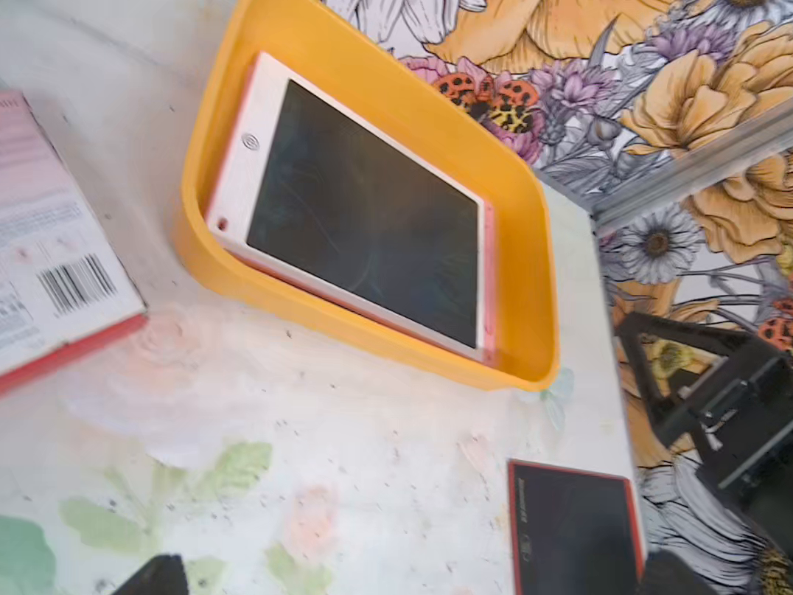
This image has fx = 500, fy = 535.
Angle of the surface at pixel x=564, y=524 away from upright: 89 degrees
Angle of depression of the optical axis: 47 degrees
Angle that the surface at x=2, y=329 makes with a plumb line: 88 degrees
